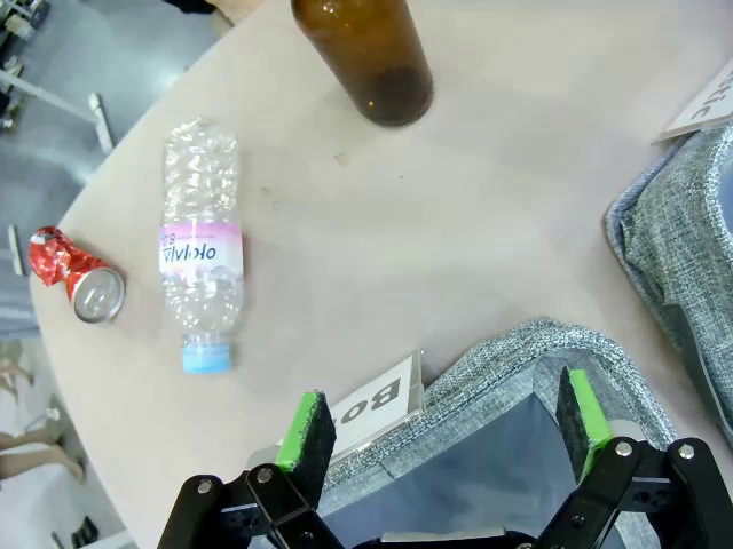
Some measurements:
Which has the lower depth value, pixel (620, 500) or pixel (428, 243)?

pixel (620, 500)

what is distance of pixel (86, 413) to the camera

32.9cm

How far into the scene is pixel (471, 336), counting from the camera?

23.7cm

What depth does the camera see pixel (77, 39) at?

183.8cm

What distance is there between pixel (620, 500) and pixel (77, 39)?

302.9cm

